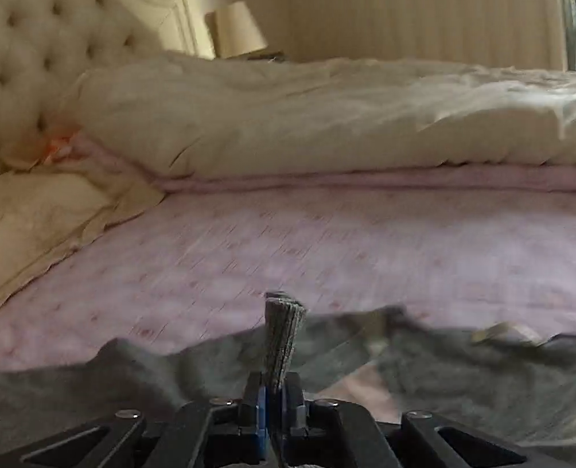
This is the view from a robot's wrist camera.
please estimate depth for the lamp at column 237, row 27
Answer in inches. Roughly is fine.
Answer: 66
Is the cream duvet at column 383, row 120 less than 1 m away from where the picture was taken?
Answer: yep
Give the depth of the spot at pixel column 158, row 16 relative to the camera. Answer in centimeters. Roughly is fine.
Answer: 135
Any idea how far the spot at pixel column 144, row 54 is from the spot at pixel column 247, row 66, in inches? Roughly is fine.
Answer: 16
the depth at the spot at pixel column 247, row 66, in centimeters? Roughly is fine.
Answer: 111
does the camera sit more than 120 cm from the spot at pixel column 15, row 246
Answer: nope
